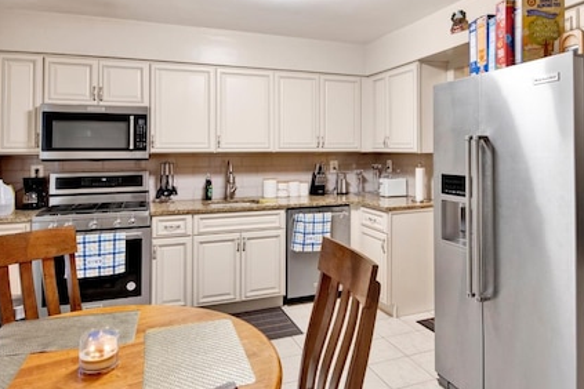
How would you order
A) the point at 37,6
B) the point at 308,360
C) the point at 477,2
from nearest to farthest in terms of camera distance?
the point at 308,360 < the point at 477,2 < the point at 37,6

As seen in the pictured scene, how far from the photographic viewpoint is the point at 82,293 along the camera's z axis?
3.25 metres

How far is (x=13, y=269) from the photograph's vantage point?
125 inches

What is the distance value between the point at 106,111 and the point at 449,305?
280 centimetres

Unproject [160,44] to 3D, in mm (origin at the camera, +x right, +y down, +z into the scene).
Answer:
(-1071, -1236, 3625)

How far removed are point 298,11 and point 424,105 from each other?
4.17 feet

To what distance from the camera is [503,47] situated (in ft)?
6.74

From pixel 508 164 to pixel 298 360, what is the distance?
176 cm

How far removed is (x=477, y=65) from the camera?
2.26 metres

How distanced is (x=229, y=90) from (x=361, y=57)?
1345 millimetres

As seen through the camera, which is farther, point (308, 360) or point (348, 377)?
point (308, 360)

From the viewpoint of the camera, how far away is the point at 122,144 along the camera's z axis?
11.7ft

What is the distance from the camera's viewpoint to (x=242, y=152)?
4.00m

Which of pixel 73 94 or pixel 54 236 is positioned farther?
pixel 73 94

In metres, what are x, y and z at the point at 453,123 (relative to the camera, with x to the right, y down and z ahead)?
(0.85, -0.38, 2.25)

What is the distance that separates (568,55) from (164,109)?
298 centimetres

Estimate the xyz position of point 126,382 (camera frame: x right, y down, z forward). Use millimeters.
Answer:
(-413, 469, 1199)

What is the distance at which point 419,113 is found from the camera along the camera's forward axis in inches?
140

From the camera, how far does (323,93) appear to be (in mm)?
4125

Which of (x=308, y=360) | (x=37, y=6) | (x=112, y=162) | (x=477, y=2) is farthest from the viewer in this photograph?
(x=112, y=162)

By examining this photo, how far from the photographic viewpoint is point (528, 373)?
1908mm

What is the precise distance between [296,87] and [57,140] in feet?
6.47

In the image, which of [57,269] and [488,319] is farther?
[57,269]
